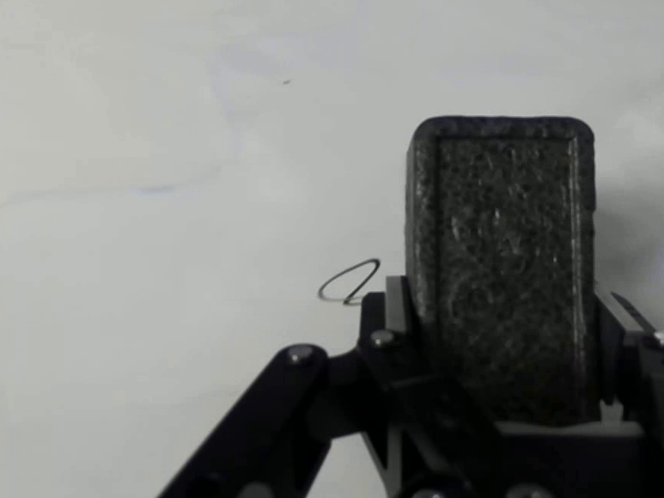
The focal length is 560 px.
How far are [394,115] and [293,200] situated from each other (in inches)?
2.66

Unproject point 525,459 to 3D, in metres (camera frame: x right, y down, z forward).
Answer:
(0.029, 0.031, 0.080)

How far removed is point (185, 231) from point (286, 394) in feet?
0.42

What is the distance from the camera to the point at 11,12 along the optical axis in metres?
0.28

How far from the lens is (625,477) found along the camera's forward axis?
8.5cm

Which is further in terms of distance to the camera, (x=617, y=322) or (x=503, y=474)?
(x=617, y=322)

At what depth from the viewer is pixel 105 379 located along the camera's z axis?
19.0 centimetres

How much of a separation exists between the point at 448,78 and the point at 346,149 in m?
0.07

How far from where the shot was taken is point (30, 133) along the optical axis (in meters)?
0.24

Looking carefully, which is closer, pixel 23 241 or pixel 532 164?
pixel 532 164

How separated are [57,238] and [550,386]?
0.587 feet

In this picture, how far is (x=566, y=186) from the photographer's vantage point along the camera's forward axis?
0.456 ft

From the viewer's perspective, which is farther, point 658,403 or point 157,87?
point 157,87

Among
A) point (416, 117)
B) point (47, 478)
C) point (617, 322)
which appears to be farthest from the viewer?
point (416, 117)

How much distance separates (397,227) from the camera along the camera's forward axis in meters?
0.22

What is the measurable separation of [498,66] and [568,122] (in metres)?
0.15

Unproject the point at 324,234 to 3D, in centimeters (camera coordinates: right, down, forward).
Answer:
(-0.3, -0.6, 21.8)

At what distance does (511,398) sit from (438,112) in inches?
6.22

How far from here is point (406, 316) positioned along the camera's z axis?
13.5 cm

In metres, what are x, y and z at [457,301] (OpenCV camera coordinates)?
(0.032, 0.014, 0.140)

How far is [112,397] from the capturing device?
0.19 metres

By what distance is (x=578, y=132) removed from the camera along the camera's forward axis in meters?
0.14

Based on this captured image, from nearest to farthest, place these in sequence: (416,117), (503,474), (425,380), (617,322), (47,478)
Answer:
1. (503,474)
2. (425,380)
3. (617,322)
4. (47,478)
5. (416,117)
